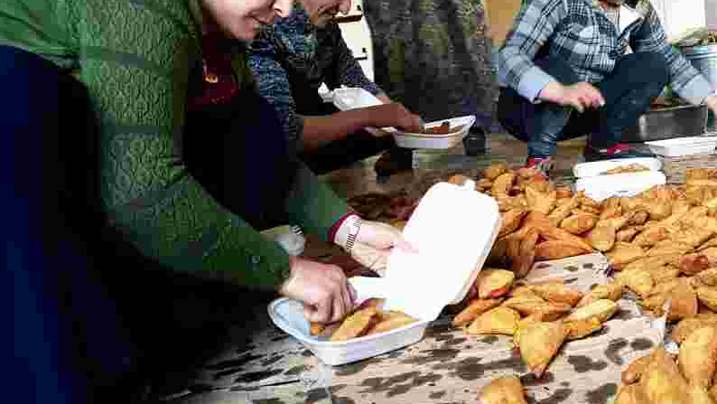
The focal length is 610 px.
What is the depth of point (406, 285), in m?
0.969
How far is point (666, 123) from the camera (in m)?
2.293
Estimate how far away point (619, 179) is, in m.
1.582
